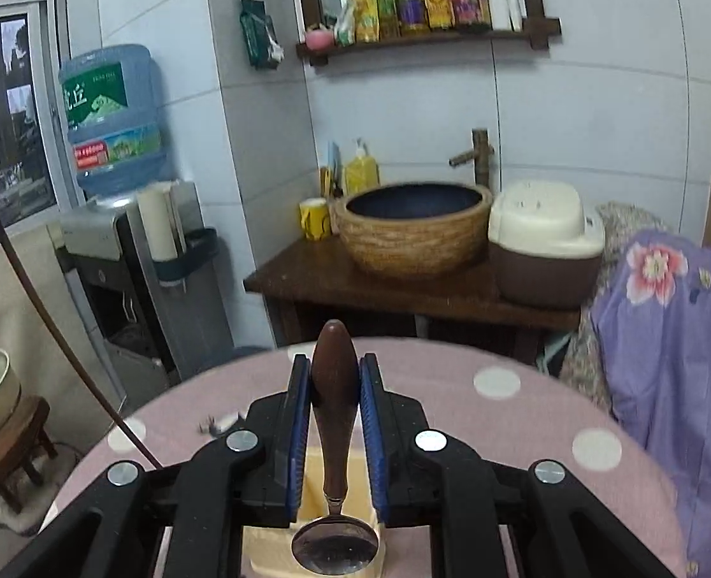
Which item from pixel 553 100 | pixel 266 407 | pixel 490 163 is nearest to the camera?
pixel 266 407

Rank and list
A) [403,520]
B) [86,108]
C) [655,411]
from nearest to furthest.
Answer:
[403,520], [655,411], [86,108]

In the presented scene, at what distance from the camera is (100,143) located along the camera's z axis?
29.21 inches

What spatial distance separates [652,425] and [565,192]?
507mm

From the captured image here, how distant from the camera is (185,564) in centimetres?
4.3

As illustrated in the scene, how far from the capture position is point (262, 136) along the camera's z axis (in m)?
0.977

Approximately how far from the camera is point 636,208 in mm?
846

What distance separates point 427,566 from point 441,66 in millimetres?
1112

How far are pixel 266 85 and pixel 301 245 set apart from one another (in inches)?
18.75

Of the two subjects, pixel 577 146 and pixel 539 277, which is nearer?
pixel 539 277

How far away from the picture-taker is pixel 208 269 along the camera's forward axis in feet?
3.516

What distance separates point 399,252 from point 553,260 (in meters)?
0.316

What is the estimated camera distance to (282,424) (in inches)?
3.31

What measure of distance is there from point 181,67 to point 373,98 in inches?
22.24

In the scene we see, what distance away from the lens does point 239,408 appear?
1.829 feet

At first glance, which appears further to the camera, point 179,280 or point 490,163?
point 490,163

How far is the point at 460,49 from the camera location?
906 mm

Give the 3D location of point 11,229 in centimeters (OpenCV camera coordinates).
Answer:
(-95.2, -14.9, 76.4)

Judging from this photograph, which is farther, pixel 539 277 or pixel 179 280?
pixel 179 280

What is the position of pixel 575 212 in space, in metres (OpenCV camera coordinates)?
(0.395, -0.130, 0.611)

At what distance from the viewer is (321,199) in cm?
117.2

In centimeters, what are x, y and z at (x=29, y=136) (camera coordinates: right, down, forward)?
(-96.7, -44.3, 79.6)

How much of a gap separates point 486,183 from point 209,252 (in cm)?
75.0
